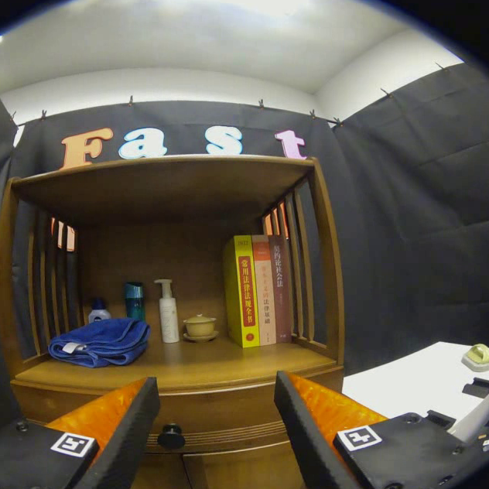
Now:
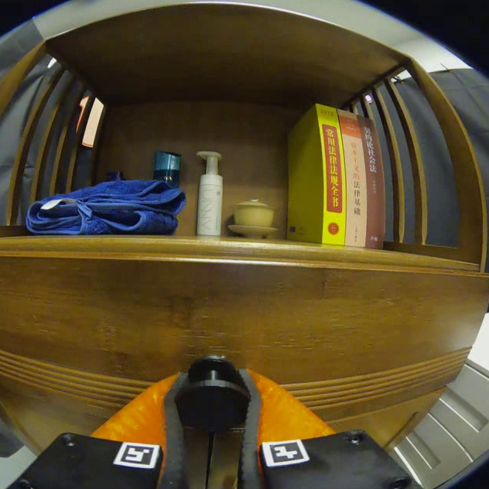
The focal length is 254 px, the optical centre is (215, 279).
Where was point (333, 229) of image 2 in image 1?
[250, 337]
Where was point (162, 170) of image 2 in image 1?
[131, 298]
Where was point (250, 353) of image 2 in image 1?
[185, 422]
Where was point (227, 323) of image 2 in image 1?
[177, 416]
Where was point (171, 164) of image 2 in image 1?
[136, 293]
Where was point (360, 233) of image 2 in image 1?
[271, 335]
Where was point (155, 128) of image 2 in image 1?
[119, 253]
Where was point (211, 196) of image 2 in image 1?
[168, 316]
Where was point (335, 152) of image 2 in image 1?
[248, 280]
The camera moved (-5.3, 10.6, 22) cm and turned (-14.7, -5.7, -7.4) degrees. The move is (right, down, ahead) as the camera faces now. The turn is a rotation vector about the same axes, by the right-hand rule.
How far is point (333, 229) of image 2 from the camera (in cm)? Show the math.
In image 1: (250, 337)
Lens distortion: too large to triangulate
Depth by eye: about 34.8 cm
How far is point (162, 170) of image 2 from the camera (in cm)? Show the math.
In image 1: (131, 298)
Lens distortion: too large to triangulate
Depth by eye: about 45.7 cm
